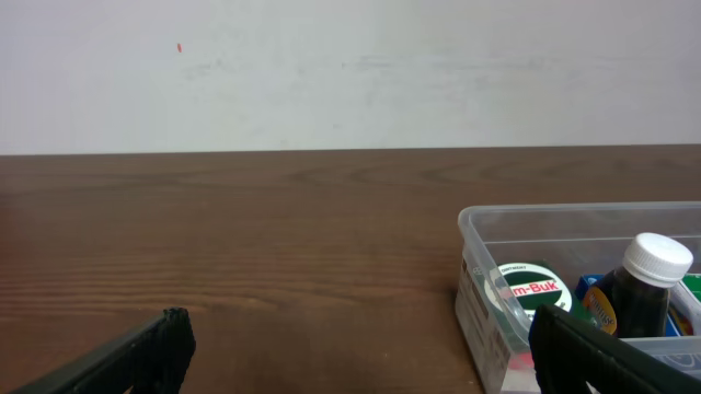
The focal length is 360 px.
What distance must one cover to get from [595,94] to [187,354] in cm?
70.4

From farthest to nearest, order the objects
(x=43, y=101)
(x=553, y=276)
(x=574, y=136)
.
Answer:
1. (x=574, y=136)
2. (x=43, y=101)
3. (x=553, y=276)

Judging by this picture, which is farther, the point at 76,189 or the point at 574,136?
the point at 574,136

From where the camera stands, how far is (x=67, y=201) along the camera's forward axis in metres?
0.458

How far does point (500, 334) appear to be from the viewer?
21.4 cm

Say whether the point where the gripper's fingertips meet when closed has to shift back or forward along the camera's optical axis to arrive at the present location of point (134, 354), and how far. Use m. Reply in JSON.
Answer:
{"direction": "back", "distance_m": 0.019}

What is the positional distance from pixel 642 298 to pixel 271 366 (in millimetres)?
253

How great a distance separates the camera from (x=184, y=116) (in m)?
0.563

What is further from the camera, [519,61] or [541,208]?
[519,61]

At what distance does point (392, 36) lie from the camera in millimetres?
522

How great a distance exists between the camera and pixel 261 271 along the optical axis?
0.353 m

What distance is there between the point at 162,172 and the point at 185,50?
0.596ft

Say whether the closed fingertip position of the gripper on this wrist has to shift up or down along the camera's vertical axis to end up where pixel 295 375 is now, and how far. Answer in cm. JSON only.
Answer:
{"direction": "down", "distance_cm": 9.7}

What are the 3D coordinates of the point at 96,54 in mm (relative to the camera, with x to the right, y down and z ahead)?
(-369, -207, 506)

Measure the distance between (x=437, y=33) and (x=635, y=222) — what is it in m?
0.366

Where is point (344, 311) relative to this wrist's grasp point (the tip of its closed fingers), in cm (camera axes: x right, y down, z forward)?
(-0.7, 6.6, 21.7)

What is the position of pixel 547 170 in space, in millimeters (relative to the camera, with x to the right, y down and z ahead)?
(305, -44, 558)

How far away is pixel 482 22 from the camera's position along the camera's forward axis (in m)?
0.520

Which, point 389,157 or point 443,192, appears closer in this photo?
point 443,192

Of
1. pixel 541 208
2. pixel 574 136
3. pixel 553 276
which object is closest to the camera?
pixel 553 276

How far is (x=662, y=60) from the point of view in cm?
57.1

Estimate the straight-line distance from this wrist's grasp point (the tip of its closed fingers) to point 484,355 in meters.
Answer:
0.190

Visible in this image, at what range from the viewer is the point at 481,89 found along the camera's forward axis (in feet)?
1.883

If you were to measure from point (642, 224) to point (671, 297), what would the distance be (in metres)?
0.063

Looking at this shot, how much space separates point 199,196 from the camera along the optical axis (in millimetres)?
476

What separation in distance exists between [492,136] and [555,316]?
588mm

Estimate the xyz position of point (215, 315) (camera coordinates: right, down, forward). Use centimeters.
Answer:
(-11.9, 10.2, 30.5)
